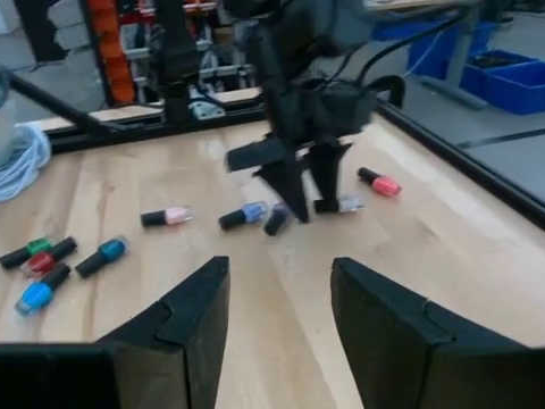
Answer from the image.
What's the distance to the spot at 45,40 from the camera position?
=> 3.18 m.
Relative to the camera, is the spot at 346,250 nearer than the spot at 84,88? True or false?
=> True.
Which sits closer to the camera, the spot at 517,213 or the spot at 349,50, in this frame?
=> The spot at 349,50.
How much distance separates the camera from the spot at 517,61?
=> 3.01 m.
How far does the spot at 446,123 lie from the point of view of this shot?
=> 2.58 m.
Tell me how far it is between the spot at 517,213 and the spot at 84,88.
=> 2.60 m.
